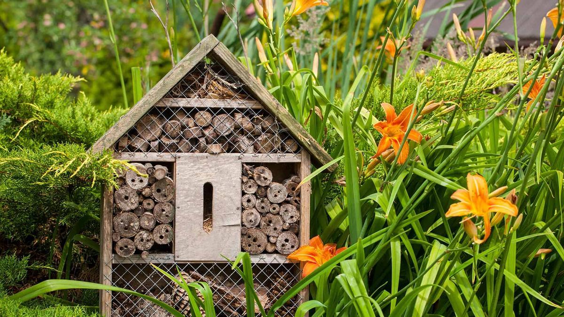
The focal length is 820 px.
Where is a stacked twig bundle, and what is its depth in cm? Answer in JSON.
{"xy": [143, 209], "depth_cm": 136.8}
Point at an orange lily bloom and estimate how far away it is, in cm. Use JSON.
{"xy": [479, 205], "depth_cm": 108.4}
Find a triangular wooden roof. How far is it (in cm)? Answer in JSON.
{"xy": [236, 70], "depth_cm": 136.7}
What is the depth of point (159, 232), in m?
1.371
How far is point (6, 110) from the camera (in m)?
1.646
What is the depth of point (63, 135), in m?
1.676
